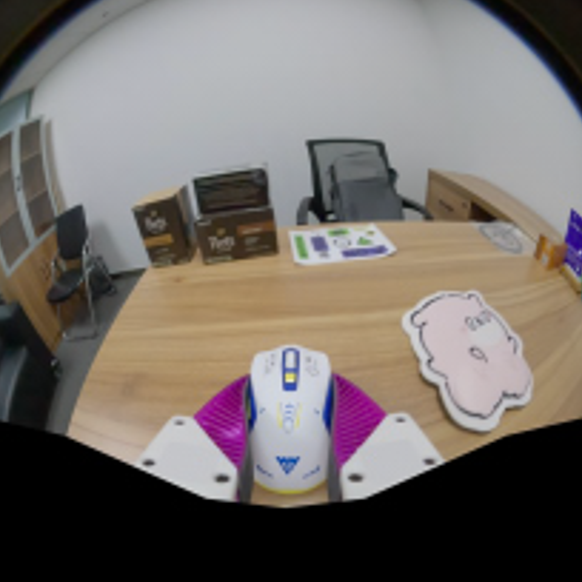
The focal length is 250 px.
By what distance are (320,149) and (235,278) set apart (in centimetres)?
91.5

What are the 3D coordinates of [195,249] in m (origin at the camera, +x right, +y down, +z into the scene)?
(-0.192, -0.082, 0.473)

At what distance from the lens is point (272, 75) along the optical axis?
102.9 cm

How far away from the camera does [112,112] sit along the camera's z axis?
102.7 centimetres

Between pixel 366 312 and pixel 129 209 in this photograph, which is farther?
pixel 129 209

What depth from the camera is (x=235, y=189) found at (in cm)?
37.1

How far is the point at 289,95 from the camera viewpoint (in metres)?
1.11

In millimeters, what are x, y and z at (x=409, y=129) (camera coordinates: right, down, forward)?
(759, -1008, 1196)

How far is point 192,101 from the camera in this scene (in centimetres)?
109.4

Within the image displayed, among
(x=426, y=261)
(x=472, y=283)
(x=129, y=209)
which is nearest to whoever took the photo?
(x=472, y=283)

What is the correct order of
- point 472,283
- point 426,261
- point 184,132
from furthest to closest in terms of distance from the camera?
point 184,132
point 426,261
point 472,283

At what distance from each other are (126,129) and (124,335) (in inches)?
65.57

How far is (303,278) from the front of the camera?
37.8 cm

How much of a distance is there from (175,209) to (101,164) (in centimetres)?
167.2

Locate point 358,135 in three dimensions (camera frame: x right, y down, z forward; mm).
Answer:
(410, -930, 1253)

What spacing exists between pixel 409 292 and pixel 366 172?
86.9 cm

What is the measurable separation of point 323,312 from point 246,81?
1476mm

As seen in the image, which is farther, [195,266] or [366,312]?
[195,266]

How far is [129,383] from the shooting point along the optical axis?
23.6 centimetres

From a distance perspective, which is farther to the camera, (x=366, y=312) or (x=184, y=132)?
(x=184, y=132)

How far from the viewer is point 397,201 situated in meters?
0.99

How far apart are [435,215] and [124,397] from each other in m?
1.41

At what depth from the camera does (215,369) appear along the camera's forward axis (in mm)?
256
